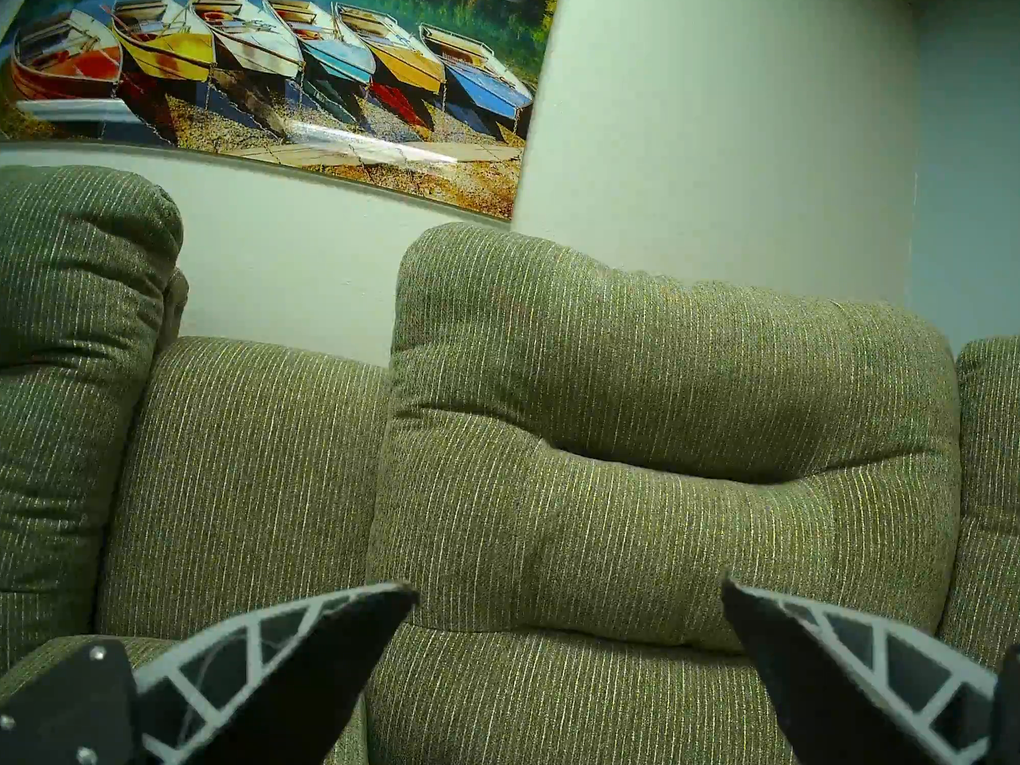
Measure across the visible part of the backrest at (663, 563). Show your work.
Real size ≈ 62.1 cm
Edges: (376, 513), (938, 612)
Size in the image = √((938 − 376)² + (612 − 513)²) = 571 px
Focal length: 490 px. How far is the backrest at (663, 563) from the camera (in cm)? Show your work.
Distance from the camera = focal length × real size / size in the image = 490 × 62.1 / 571 = 53.3 cm
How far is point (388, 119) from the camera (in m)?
0.82
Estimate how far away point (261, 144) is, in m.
0.76
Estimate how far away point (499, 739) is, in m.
0.46
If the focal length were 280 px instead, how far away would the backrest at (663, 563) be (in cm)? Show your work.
Distance from the camera = focal length × real size / size in the image = 280 × 62.1 / 571 = 30.5 cm
